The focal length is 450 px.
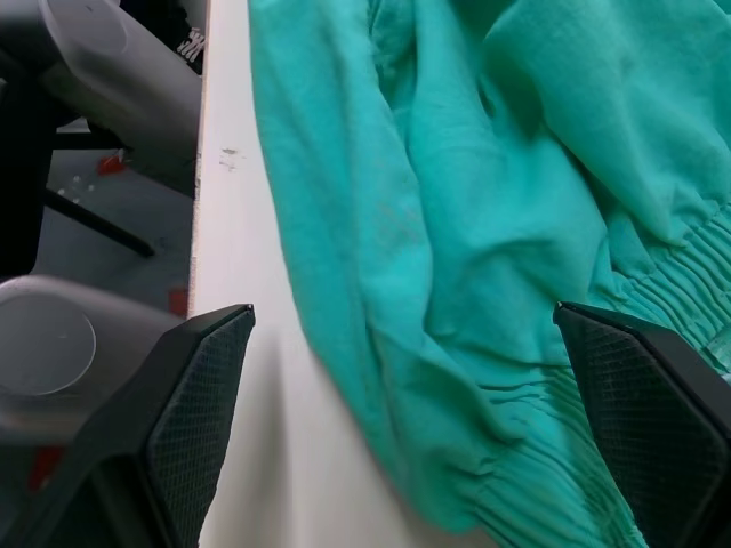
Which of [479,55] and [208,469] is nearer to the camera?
[208,469]

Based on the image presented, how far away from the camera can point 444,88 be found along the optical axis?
0.398 feet

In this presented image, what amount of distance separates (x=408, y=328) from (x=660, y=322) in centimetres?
7.1

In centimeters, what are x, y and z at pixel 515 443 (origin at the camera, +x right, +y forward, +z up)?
(3.5, 10.2, -3.9)

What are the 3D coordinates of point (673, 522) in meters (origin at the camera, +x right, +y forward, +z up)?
(0.046, 0.065, -0.036)

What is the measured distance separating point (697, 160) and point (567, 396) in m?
0.073

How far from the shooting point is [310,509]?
0.403ft

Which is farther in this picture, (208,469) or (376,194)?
(376,194)

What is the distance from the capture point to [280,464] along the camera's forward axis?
0.126m

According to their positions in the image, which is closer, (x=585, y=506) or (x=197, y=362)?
(x=197, y=362)

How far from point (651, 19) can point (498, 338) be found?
9.7 cm

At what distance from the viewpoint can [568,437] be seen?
0.338 ft

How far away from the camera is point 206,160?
15.2 centimetres

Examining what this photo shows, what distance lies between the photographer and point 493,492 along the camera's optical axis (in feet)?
0.330

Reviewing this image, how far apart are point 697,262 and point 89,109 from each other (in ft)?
1.179

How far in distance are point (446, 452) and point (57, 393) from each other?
24.7 centimetres

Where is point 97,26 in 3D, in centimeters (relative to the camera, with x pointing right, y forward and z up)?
(-17.2, 29.2, 16.2)

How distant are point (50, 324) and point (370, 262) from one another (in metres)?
0.246

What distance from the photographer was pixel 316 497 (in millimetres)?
123

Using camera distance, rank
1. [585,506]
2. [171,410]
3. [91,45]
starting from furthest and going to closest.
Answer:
[91,45] > [585,506] > [171,410]

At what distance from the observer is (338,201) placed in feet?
0.408

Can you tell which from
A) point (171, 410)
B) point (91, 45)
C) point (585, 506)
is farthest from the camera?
point (91, 45)

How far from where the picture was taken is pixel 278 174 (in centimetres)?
13.9
